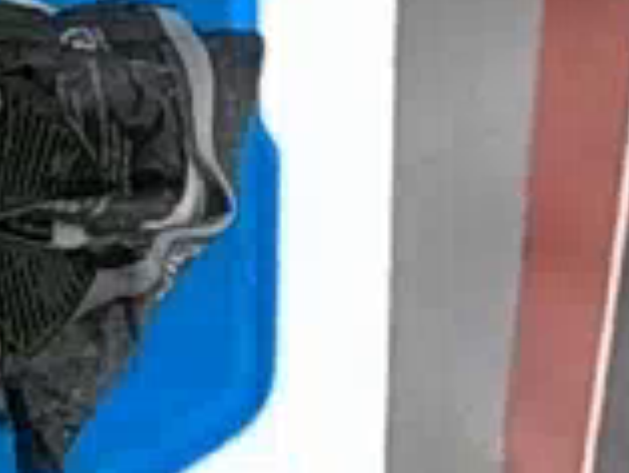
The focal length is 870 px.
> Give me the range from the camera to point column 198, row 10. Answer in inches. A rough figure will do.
12 in
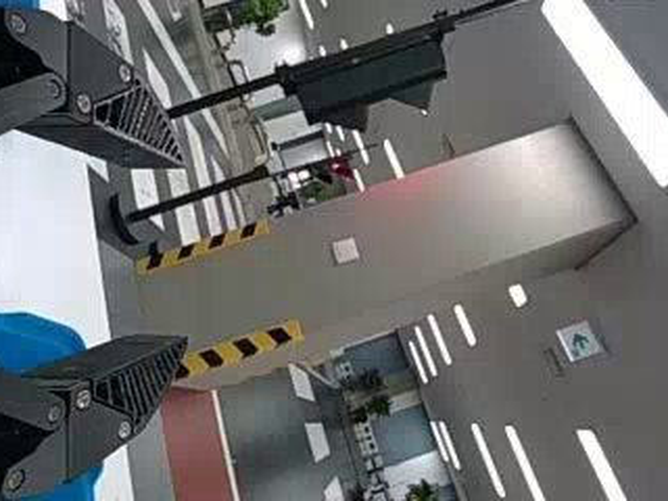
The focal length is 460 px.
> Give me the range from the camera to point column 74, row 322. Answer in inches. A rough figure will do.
20 in
